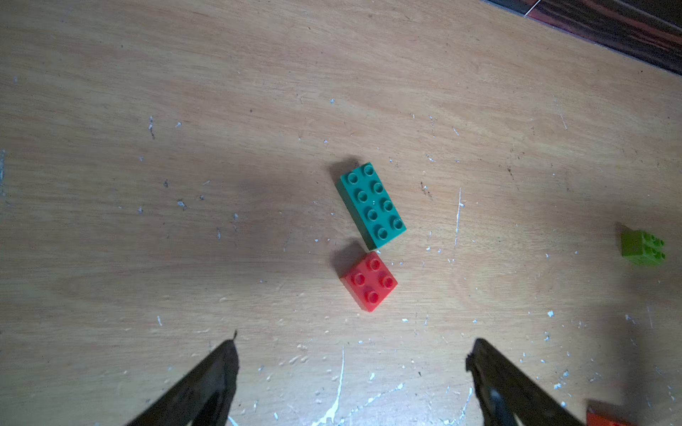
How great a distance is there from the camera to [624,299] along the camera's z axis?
289 mm

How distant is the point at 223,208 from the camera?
185 mm

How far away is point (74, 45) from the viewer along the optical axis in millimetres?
180

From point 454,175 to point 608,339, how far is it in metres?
0.249

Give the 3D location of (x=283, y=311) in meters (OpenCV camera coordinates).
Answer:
(-0.049, 0.069, 0.181)

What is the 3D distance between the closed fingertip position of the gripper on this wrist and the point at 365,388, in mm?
120

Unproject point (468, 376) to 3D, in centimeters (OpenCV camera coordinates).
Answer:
(10.8, 13.5, 21.2)

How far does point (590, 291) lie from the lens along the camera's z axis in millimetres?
275

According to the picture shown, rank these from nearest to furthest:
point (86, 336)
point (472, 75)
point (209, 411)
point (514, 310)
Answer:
point (209, 411) < point (86, 336) < point (514, 310) < point (472, 75)

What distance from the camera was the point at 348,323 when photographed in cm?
19.3

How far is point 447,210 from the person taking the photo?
0.798 ft

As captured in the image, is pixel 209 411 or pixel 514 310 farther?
pixel 514 310

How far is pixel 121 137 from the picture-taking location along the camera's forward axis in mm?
176

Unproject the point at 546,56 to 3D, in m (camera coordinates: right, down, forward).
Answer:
(0.299, -0.224, 0.358)

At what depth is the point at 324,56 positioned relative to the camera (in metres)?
0.243

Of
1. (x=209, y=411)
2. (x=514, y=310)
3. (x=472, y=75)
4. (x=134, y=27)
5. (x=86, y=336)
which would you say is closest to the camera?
(x=209, y=411)

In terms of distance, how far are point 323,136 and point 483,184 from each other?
7.17 inches

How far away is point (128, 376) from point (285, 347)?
9.5cm

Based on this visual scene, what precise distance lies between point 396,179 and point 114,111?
0.765 ft

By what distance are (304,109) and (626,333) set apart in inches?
17.06

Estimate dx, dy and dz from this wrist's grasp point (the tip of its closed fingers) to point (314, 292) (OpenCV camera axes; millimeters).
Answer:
(-26, 8, 95)

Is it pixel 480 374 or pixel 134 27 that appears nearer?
pixel 480 374

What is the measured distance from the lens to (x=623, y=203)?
331mm

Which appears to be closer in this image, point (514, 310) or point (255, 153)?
point (255, 153)

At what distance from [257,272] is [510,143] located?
31.5 centimetres

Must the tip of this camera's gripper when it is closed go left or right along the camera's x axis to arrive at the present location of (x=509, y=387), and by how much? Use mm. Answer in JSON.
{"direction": "right", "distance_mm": 47}

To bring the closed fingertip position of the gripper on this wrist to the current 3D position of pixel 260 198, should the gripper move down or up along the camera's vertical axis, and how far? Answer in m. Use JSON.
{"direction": "up", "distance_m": 0.063}
